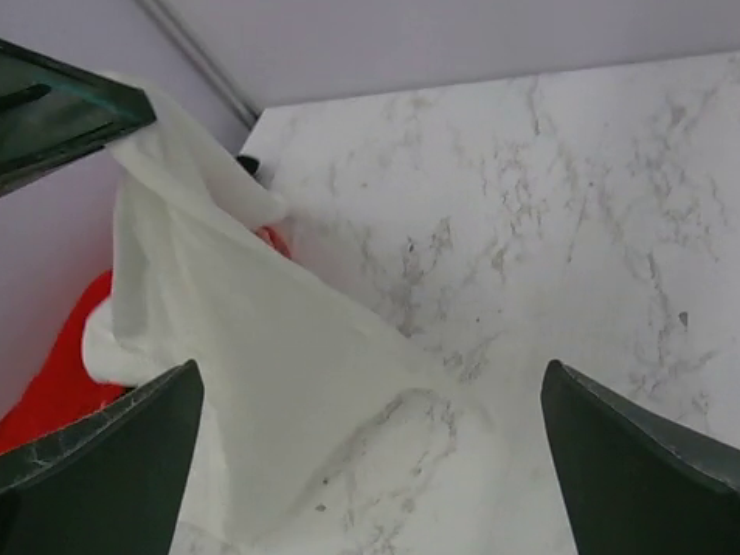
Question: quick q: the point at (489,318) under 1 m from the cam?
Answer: yes

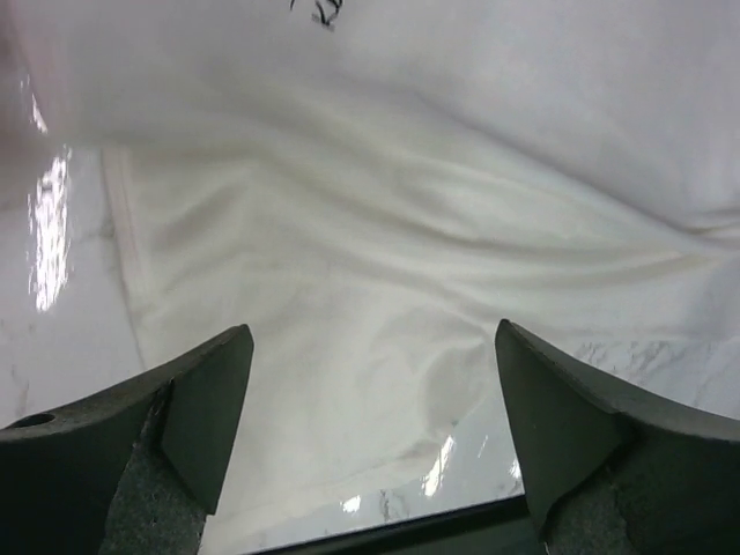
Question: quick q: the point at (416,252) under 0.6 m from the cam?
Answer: yes

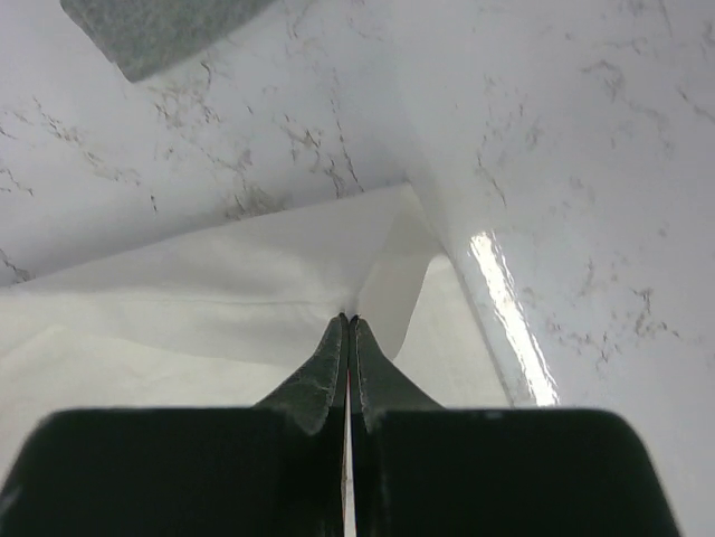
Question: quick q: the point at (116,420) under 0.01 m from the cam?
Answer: no

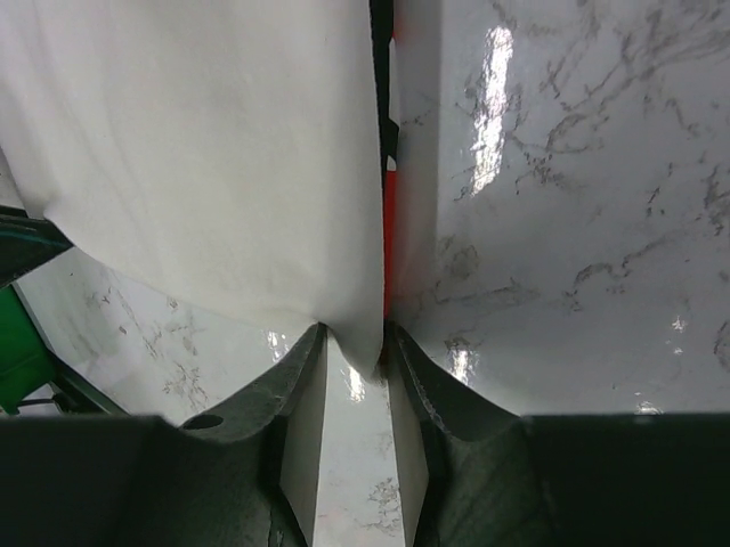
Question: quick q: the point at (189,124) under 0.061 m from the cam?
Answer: no

